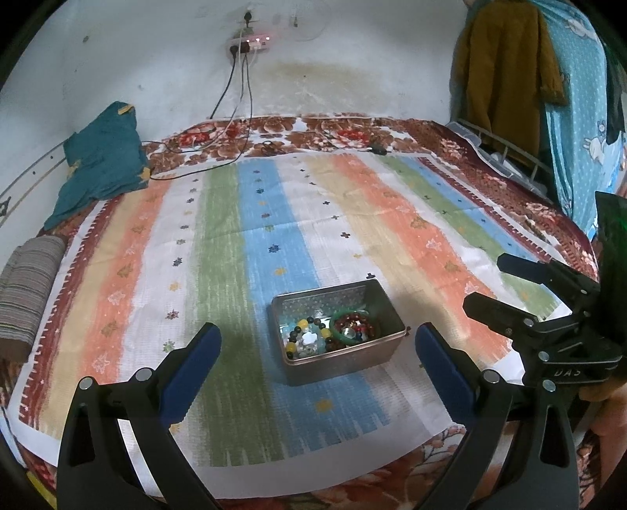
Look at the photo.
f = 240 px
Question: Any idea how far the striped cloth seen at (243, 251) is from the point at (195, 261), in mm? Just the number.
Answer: 93

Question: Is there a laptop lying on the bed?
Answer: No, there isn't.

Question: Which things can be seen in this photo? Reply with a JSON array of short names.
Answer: ["striped cloth", "metallic box", "beaded items", "teal pillow", "striped cushion", "brown garment", "light blue cloth", "floral bedding", "power cords", "wall socket", "black grippers"]

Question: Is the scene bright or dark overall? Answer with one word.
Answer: Bright

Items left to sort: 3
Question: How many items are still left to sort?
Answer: There are 3 items left to sort.

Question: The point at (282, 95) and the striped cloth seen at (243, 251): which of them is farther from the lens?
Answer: point at (282, 95)

